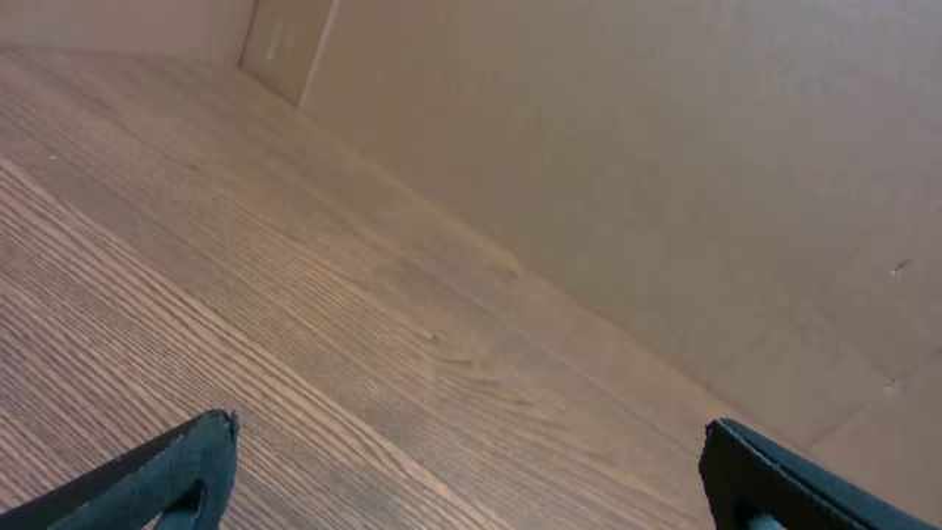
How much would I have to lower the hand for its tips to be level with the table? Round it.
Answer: Approximately 17 centimeters.
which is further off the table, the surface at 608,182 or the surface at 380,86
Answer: The surface at 608,182.
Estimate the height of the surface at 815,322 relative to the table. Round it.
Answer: Approximately 14 centimeters.
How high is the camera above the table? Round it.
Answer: Approximately 24 centimeters.
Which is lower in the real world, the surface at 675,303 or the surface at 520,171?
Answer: The surface at 675,303.
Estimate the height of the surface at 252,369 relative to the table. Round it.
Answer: Approximately 0 centimeters.
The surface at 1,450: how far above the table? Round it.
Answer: Approximately 0 centimeters.
